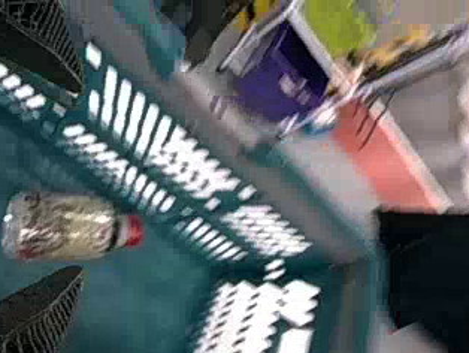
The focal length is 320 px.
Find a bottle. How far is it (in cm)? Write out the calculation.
Location: (61, 228)
Edge pixels: (72, 195), (72, 259)
Size in the image = 259 - 195 = 64 px
True size ~ 6.4 cm
Depth = focal length * true size / size in the image = 320 * 6.4 / 64 = 32.0 cm
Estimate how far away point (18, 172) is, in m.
0.36
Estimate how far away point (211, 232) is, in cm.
39.6
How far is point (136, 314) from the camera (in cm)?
40.1
